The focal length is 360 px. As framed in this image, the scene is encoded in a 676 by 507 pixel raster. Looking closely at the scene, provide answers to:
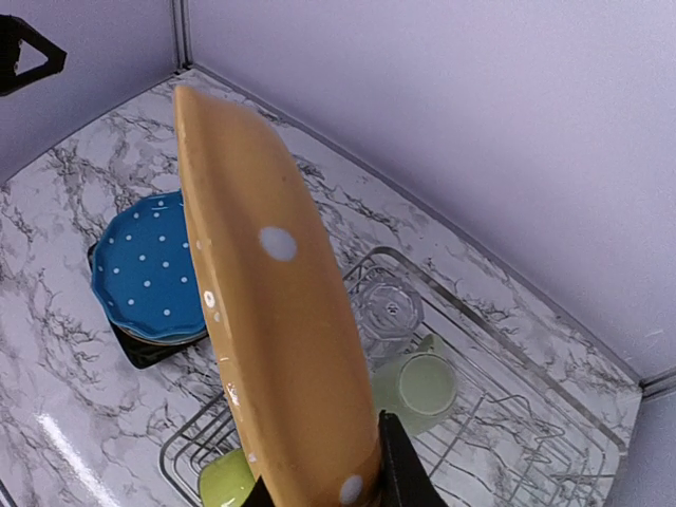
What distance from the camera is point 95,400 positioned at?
1.103 feet

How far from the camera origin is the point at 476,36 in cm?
36.3

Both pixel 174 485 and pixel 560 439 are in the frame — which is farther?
pixel 560 439

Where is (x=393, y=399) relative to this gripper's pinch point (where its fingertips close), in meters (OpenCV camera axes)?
(0.050, 0.070, 0.183)

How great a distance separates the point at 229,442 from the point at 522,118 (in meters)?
0.513

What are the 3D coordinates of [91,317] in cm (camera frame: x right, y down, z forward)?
(-30.2, 8.4, 38.8)

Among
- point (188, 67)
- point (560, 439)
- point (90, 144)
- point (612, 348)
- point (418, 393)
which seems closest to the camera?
point (418, 393)

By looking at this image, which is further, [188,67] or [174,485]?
[188,67]

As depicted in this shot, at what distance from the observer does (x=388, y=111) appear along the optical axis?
0.523 meters

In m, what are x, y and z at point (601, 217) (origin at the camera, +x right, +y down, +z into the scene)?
(0.362, -0.045, 0.391)

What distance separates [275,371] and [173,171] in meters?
0.556

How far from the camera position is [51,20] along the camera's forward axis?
425 millimetres

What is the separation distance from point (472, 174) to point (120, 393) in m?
0.546

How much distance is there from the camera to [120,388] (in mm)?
352

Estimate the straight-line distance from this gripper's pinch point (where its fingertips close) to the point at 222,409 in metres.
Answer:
0.320

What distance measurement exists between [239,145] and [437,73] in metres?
0.452

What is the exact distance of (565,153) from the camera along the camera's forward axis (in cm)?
38.0

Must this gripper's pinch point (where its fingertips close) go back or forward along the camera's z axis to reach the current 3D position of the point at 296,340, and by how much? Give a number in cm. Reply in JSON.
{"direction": "back", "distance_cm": 3.7}

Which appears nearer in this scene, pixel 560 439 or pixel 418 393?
pixel 418 393

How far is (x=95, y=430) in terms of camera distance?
0.318 meters

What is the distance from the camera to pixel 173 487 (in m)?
0.305

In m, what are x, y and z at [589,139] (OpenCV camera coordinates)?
(0.313, -0.133, 0.346)

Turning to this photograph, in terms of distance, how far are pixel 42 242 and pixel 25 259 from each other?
0.124 feet

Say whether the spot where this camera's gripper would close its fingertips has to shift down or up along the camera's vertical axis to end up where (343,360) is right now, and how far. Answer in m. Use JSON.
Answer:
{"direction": "up", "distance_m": 0.032}

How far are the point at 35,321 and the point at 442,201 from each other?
2.061 feet

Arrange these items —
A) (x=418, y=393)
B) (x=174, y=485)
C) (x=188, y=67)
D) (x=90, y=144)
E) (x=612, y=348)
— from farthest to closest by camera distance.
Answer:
(x=188, y=67)
(x=90, y=144)
(x=612, y=348)
(x=174, y=485)
(x=418, y=393)

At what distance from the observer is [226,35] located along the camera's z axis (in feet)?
2.048
